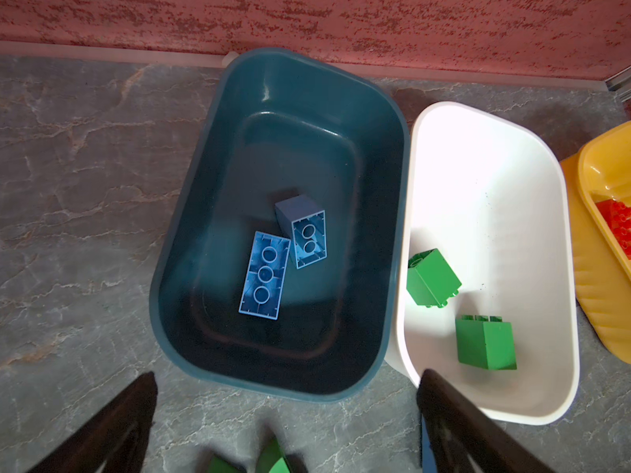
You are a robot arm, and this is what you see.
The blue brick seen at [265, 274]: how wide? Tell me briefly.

About 3.1 cm, judging by the image.

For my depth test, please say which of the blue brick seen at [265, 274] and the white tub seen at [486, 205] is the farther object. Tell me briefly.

the white tub

